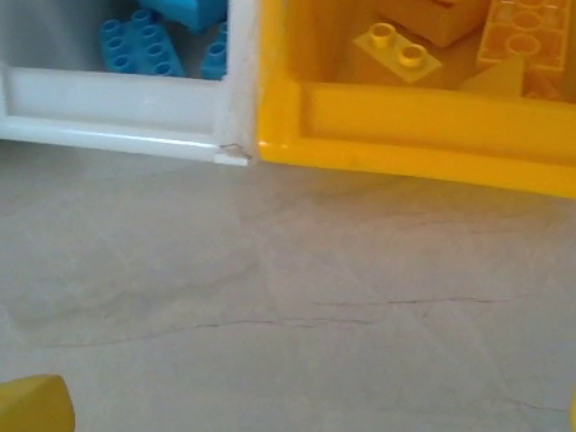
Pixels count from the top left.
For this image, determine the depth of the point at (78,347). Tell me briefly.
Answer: Somewhere near 177 mm.
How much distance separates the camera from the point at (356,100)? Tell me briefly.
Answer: Roughly 160 mm from the viewpoint.
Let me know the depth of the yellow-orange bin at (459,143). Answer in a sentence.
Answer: It's roughly 154 mm from the lens.
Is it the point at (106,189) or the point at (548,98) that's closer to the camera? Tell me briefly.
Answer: The point at (548,98), by the look of it.
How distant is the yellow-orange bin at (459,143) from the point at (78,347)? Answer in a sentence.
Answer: I'd say 145 mm.
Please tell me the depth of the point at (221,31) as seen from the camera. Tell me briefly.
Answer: Approximately 231 mm.
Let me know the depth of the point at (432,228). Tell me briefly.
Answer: Approximately 181 mm.
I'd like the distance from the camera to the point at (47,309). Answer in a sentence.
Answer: That's 188 mm.
